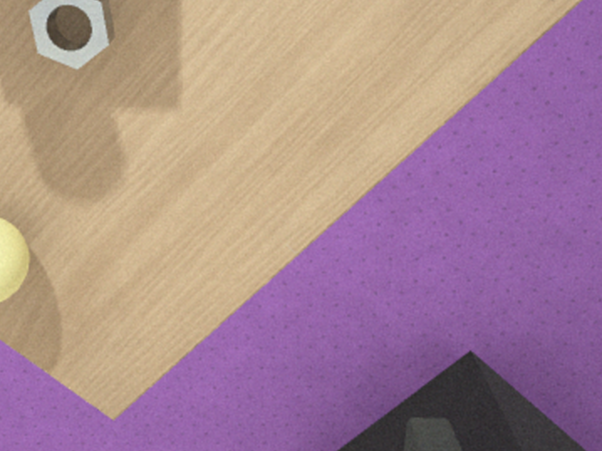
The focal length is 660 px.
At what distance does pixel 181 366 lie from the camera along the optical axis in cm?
155.1

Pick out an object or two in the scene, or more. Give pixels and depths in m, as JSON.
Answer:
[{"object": "nut", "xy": [56, 39], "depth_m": 0.278}]

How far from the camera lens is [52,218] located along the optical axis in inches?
12.95

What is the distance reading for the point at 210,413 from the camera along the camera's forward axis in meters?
1.619

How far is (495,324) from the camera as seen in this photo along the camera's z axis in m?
1.559

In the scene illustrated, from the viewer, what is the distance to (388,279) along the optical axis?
4.872 feet

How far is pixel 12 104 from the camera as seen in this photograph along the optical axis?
0.983 ft

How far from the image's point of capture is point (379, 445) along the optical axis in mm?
1598
